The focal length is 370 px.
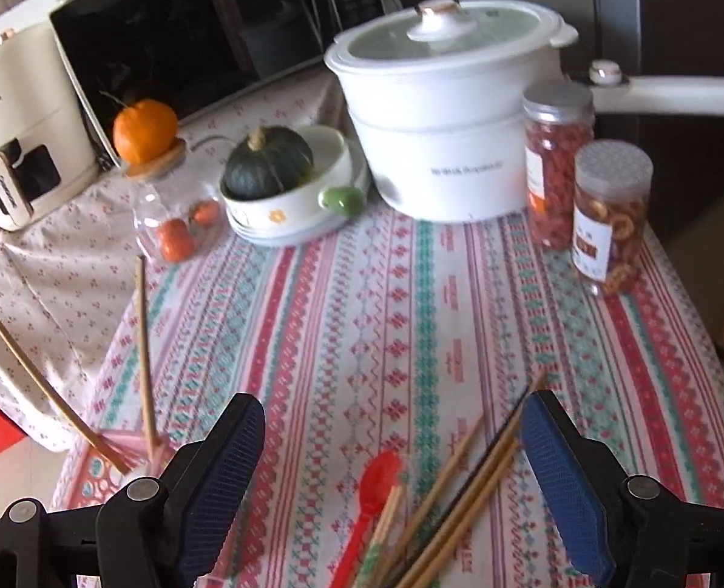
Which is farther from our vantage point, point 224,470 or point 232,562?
point 232,562

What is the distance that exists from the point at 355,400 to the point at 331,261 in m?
0.17

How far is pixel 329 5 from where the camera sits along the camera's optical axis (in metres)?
0.55

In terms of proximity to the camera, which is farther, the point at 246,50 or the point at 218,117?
the point at 218,117

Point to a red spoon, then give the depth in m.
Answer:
[358, 534], 0.264 m

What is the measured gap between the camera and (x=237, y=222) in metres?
0.49

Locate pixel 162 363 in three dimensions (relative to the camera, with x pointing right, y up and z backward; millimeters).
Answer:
(-206, -73, -427)

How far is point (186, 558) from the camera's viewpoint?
0.07 metres

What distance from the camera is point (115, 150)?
0.55 m

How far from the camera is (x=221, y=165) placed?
0.54 m

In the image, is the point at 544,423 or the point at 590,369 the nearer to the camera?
the point at 544,423

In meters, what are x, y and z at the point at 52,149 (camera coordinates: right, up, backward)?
(-0.488, 0.216, -0.550)

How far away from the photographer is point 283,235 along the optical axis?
0.47 m

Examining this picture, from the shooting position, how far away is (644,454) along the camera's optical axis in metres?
0.24

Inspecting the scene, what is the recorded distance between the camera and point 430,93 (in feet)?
1.10

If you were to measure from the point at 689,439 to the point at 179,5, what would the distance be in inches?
28.13

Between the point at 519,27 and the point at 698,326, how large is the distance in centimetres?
31.4

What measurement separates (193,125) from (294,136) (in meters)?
0.24
